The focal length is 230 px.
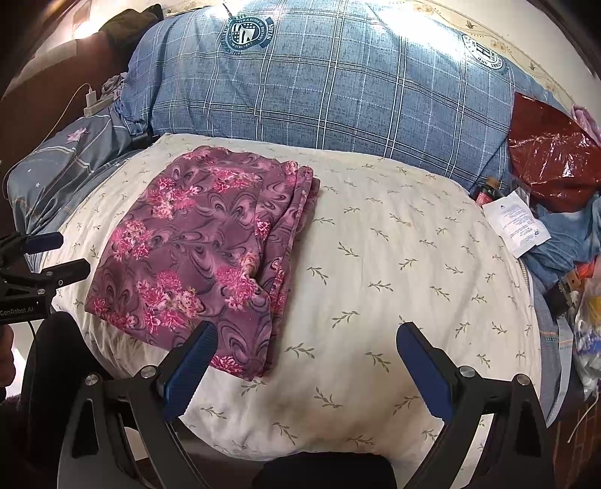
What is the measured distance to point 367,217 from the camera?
29.4 centimetres

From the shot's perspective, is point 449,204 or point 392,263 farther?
point 449,204

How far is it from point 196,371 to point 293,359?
0.368 ft

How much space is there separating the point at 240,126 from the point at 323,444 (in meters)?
0.599

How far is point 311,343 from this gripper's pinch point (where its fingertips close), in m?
0.071

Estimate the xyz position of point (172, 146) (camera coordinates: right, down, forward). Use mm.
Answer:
(-314, -265, 448)

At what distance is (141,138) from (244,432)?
0.729 meters

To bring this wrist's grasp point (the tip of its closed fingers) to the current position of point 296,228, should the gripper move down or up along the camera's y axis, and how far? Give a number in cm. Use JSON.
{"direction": "up", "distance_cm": 6.6}

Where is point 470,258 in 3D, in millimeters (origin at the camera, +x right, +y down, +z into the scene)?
(229, 3, 259)

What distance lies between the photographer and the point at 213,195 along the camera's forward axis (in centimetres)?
24.1

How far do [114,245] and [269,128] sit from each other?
0.420 metres

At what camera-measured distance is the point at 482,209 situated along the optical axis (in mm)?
361

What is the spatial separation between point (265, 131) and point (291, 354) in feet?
1.577

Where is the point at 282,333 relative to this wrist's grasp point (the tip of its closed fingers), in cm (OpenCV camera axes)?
(-1.9, 3.0, 6.3)

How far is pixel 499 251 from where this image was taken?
27.3cm

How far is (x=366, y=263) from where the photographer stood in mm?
243

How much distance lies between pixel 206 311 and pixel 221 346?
3.3 centimetres

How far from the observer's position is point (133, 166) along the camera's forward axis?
36.8 cm

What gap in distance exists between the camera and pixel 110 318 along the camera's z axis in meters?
0.156

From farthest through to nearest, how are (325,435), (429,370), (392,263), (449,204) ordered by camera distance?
(449,204) → (392,263) → (325,435) → (429,370)

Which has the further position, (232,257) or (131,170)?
(131,170)

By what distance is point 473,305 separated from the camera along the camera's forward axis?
0.216 m

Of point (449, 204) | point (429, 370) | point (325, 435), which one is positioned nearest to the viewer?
point (429, 370)

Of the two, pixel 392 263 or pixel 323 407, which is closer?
pixel 323 407

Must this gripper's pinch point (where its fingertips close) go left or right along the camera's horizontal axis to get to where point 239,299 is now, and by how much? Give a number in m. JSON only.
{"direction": "left", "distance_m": 0.049}

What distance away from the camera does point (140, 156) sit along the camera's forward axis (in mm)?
404

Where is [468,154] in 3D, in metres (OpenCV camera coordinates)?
(0.375, -0.231, 0.388)
